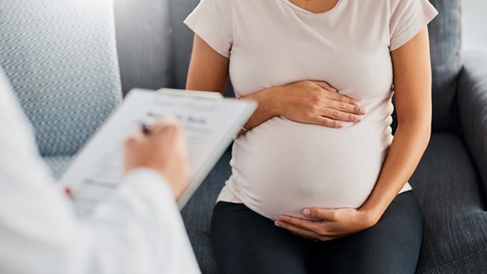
Query: How long is the clipboard from one end to the other?
a. 0.1 m
b. 0.2 m
c. 0.3 m
Result: c
